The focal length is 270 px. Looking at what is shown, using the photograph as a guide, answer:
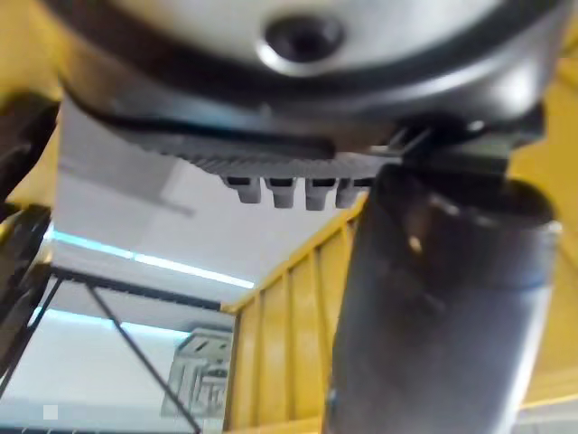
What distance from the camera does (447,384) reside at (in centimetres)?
5.1

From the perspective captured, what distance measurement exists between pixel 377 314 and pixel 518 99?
0.149 ft

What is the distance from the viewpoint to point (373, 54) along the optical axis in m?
0.041

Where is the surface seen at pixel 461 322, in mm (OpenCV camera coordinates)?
(28, 16, 47)

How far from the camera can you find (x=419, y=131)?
5.0cm

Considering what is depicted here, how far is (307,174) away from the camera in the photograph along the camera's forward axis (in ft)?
0.241

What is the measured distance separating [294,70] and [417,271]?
0.133 feet

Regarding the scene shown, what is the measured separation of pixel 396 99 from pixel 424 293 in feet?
0.110

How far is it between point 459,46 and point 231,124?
1.49 inches

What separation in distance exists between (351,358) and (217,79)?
64 millimetres

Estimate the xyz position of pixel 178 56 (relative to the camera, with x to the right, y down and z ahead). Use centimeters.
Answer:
(-2.0, -2.8, 4.3)

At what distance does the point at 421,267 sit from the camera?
0.049m

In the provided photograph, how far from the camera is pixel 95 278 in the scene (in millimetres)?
1057

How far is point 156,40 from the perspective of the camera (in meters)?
0.042

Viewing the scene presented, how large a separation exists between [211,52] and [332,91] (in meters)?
0.020

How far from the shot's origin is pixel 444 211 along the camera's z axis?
0.147 ft

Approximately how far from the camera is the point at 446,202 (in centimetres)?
4.5

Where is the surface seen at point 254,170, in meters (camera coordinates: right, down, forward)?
(-0.013, -0.017, 0.073)
